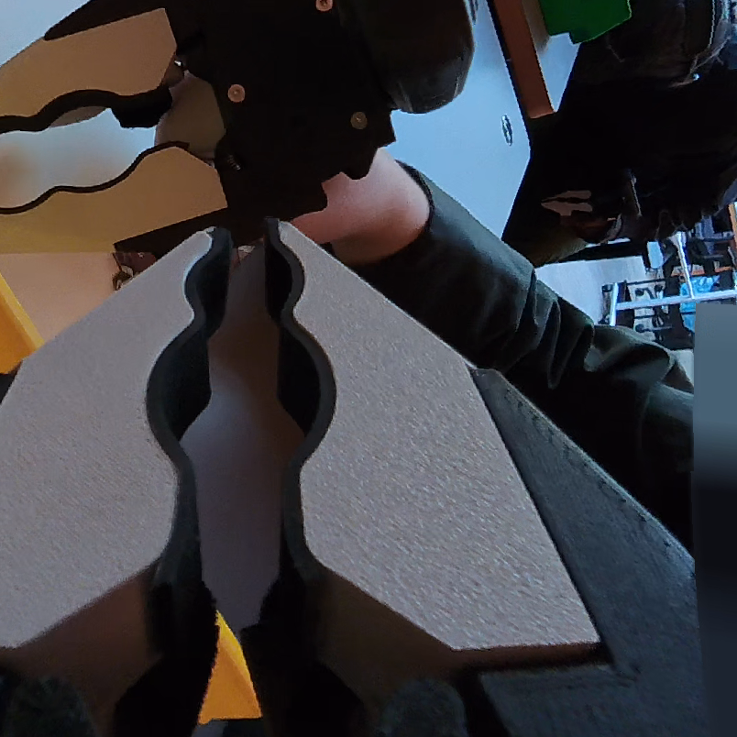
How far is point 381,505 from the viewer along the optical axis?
80 millimetres

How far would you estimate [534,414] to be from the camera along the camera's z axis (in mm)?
95

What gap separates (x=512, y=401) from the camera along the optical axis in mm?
96

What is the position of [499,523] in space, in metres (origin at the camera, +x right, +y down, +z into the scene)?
(0.012, 0.015, 0.080)

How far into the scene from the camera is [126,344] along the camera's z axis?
0.318 feet

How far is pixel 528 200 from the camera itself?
147.6cm

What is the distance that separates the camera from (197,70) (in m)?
0.231

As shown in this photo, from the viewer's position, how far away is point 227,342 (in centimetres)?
37.6

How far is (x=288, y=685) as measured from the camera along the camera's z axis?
37.2 cm

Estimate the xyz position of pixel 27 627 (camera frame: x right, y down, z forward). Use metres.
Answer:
(-0.031, 0.023, 0.064)

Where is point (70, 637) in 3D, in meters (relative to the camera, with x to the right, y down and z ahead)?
(-0.027, 0.024, 0.065)

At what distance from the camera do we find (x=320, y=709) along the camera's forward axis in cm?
38.6
